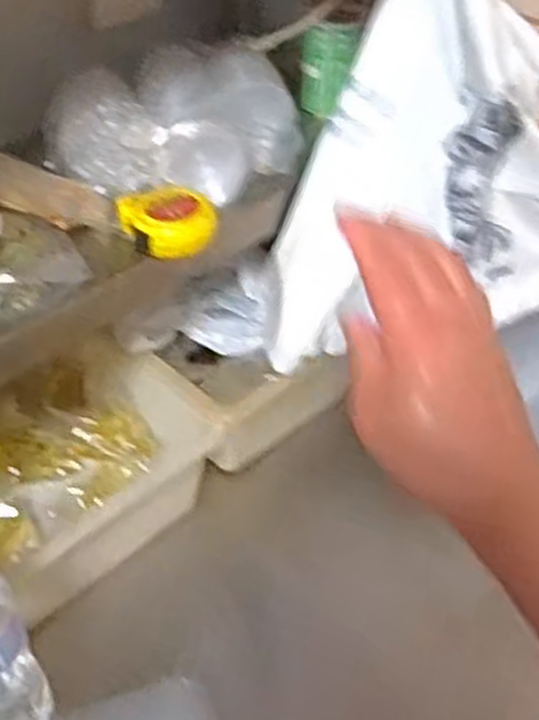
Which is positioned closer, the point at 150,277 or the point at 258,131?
the point at 150,277

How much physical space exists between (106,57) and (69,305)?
390mm

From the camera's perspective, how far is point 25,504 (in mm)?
858

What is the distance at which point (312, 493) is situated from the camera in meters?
0.912

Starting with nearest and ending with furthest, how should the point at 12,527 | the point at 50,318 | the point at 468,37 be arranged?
the point at 50,318 → the point at 468,37 → the point at 12,527

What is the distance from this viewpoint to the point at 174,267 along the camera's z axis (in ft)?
2.267

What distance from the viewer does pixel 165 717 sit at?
69.6 centimetres

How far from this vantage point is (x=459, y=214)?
747 millimetres

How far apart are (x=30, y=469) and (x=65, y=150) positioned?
1.126ft

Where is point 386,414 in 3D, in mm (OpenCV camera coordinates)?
(50, 23, 379)

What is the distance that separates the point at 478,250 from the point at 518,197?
73 mm

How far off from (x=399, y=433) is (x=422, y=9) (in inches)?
18.55

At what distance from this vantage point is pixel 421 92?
0.730 m

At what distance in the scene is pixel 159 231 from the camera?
67.3cm

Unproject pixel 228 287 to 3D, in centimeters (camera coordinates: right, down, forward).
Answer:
(-4.2, -7.5, 88.5)

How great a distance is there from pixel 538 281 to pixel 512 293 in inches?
1.18

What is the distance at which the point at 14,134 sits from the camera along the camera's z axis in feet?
2.987

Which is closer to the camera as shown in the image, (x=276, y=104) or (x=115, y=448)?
(x=276, y=104)

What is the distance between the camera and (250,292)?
33.87 inches

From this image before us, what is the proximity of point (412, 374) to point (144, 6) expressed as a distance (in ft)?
2.223

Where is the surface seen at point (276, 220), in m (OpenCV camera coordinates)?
(0.006, -0.126, 0.770)

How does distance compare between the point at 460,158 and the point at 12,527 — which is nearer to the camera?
the point at 460,158

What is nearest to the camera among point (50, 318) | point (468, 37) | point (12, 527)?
point (50, 318)
